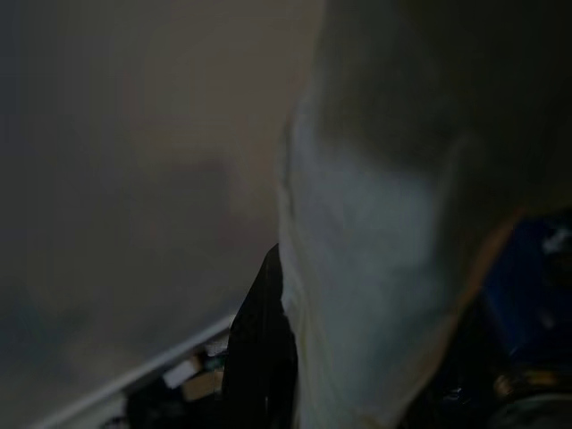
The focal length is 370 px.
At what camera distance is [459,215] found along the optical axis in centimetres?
7.8

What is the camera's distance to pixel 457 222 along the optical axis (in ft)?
0.252

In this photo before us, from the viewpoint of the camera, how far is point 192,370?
614mm

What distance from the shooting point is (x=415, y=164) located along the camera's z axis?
3.00 inches

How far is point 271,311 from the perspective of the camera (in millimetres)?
75

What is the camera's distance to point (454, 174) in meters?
0.079

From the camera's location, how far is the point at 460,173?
0.267ft

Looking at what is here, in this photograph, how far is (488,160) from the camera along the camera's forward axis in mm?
93

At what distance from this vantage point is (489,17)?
0.317 feet
